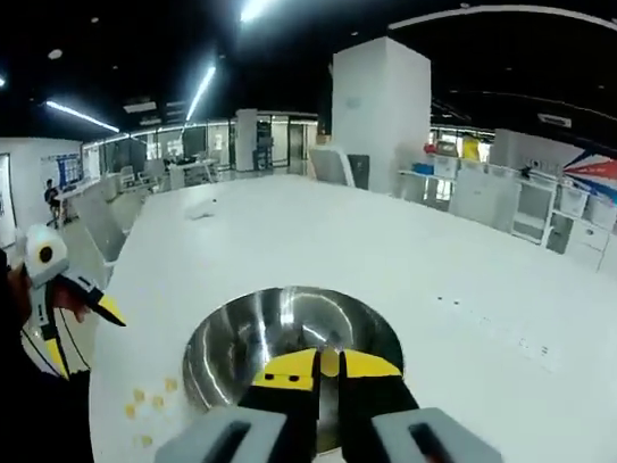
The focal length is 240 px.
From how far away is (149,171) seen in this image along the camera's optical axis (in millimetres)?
5514

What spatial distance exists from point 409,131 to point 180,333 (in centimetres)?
334.0

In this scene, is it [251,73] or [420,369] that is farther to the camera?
[251,73]

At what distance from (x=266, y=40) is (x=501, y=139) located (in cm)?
722.5

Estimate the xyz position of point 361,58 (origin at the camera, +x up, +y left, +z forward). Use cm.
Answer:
(238.1, -66.7, 261.0)

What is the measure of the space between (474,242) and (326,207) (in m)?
0.580

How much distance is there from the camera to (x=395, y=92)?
2550 millimetres

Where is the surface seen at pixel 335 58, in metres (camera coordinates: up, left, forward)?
(2.674, -0.351, 2.992)

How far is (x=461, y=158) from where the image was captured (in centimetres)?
194.5

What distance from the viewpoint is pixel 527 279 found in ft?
1.292

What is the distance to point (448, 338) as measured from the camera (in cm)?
28.6

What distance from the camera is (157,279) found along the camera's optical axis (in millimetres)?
451

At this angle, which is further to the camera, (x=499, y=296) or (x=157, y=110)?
(x=157, y=110)

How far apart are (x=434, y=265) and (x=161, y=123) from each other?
7677 millimetres

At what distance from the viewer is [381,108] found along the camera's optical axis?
2624 mm

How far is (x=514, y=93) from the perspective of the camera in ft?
9.401

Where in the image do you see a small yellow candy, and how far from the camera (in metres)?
(328,361), 0.106 metres

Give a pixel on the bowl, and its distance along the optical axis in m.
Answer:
[241,344], 0.231 m

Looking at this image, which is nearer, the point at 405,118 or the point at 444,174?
the point at 444,174

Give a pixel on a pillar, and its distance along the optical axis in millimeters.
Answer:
[377, 109], 2670 millimeters
